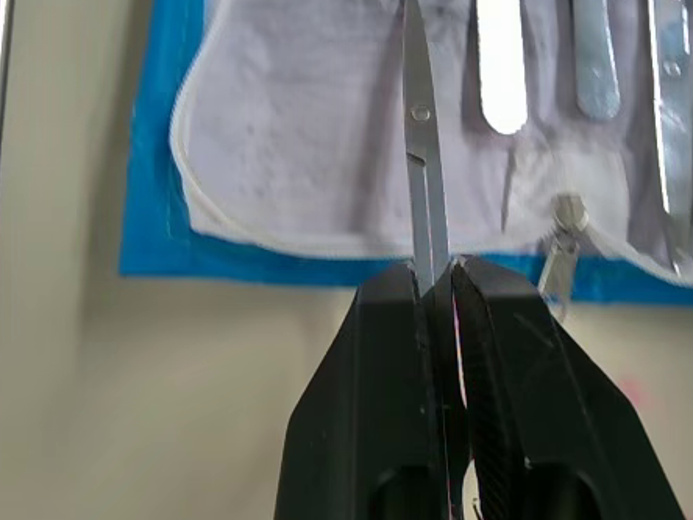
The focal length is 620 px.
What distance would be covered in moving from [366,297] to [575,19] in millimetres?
96

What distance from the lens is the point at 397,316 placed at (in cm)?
7.8

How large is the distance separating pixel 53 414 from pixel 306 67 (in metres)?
0.091

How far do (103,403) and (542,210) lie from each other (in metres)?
0.103

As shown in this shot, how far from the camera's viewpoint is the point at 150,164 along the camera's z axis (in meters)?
0.126

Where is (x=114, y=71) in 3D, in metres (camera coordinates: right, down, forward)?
(-0.052, -0.042, 0.137)

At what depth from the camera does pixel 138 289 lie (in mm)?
134

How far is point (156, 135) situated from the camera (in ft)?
0.417

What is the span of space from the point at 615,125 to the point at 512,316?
0.083 m

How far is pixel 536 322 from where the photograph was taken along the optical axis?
0.076 metres

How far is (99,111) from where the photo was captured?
0.448 feet

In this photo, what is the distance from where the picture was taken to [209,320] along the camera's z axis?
0.134 m

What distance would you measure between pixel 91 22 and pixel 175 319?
70mm

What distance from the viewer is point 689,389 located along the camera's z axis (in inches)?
5.44

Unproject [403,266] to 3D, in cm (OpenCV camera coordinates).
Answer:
(0.9, 0.1, 9.6)

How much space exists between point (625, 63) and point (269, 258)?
9.4cm

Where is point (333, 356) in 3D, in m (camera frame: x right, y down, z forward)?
(-0.001, 0.012, 0.075)

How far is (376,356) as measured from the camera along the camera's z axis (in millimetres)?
72
